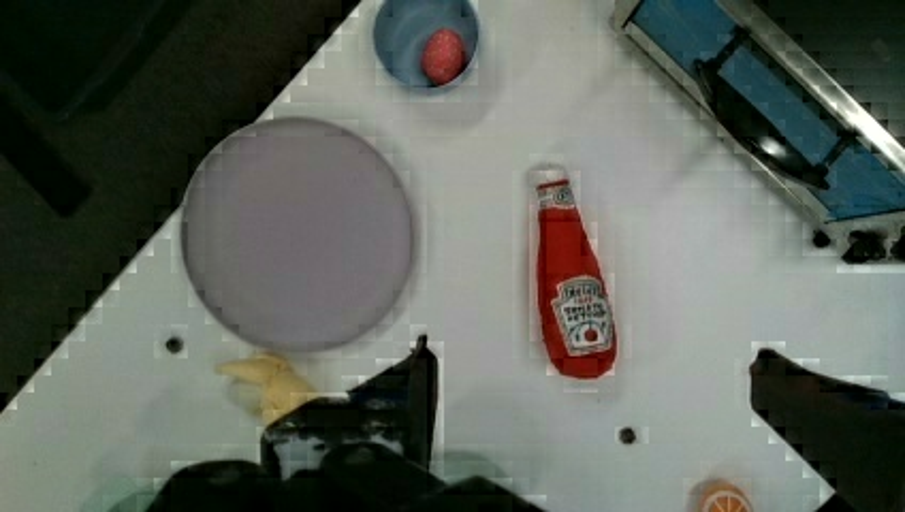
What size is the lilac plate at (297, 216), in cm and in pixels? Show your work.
Actual span: about 22.2 cm
Opposite edges: (296, 118), (296, 348)
Span in pixels = 348 - 118 = 230 px
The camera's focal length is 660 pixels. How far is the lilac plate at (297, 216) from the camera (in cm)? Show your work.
Distance from the camera = focal length * actual span / span in pixels = 660 * 22.2 / 230 = 63.7 cm
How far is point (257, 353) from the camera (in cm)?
64.3
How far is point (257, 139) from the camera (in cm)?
63.2
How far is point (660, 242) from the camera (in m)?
0.654
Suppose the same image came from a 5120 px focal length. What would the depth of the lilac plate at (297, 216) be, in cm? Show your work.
Distance from the camera = focal length * actual span / span in pixels = 5120 * 22.2 / 230 = 494.2 cm
